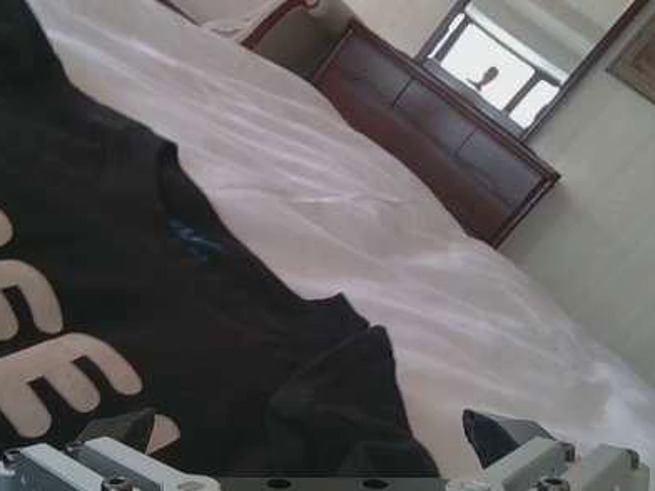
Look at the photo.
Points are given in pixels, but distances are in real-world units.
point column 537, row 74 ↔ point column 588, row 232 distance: 0.79 m
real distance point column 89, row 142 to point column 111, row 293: 0.15 m
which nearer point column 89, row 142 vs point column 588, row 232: point column 89, row 142
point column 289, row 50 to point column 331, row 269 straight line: 2.69 m
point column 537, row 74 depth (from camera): 3.19 m
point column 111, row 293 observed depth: 0.27 m
